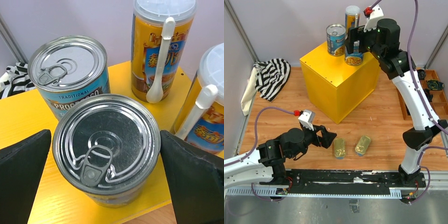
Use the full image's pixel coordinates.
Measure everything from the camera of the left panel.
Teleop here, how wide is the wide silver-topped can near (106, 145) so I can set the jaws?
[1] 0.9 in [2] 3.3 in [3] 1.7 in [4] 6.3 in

2

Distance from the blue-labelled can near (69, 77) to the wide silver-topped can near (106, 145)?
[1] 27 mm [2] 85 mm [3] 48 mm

2

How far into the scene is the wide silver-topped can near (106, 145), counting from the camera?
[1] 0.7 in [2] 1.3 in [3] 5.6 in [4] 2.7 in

3

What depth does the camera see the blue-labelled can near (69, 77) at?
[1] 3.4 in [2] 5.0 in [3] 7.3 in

3

